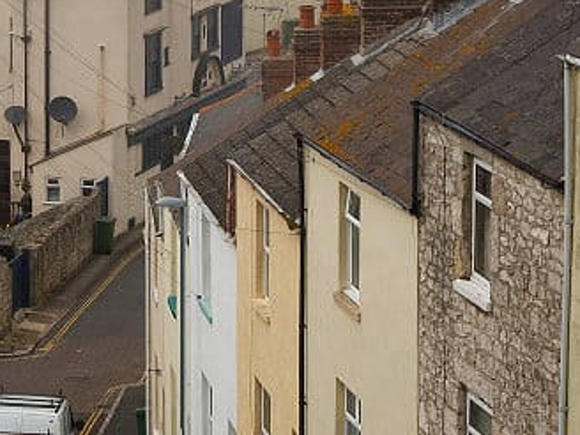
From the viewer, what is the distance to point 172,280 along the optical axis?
32.3 metres

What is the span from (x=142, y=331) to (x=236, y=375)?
22555mm

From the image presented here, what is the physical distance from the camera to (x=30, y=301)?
50.5 metres

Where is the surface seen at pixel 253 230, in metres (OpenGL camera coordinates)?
(-0.41, -0.15, -24.58)

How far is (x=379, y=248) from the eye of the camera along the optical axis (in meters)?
19.8

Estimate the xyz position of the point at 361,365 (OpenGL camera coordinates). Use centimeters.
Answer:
(67, -138, -2050)

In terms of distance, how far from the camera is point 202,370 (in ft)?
95.2

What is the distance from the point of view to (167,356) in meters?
33.2

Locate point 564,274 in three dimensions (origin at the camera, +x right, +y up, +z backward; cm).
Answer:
(192, -40, -1526)

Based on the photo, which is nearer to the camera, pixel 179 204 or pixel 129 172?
pixel 179 204

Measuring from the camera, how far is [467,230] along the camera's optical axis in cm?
1754

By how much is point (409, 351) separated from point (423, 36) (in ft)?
18.0

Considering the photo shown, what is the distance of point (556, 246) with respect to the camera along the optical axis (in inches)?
612

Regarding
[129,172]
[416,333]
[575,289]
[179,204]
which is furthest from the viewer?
[129,172]

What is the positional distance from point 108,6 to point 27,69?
2.79 metres

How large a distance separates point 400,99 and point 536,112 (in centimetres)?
436

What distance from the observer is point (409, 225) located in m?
18.8

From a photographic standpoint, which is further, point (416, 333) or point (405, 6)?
point (405, 6)

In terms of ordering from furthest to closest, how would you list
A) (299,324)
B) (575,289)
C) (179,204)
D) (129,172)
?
(129,172), (179,204), (299,324), (575,289)

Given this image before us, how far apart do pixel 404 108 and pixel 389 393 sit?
106 inches

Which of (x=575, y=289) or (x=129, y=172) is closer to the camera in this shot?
(x=575, y=289)

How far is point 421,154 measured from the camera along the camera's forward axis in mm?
18278

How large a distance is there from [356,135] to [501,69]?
292cm
